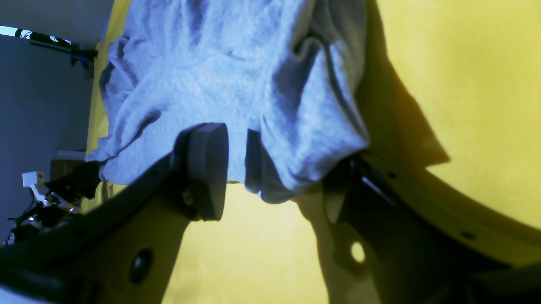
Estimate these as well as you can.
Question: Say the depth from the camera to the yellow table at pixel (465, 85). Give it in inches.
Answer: The depth is 3.4 in.

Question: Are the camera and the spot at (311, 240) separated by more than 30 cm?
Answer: No.

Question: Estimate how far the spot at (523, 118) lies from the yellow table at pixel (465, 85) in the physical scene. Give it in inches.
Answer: They're about 0.8 in apart.

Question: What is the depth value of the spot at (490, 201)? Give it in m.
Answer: It's roughly 0.078 m from the lens.

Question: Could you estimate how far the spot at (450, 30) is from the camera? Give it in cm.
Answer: Looks like 9.2 cm.

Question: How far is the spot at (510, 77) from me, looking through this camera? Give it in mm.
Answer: Around 78 mm.

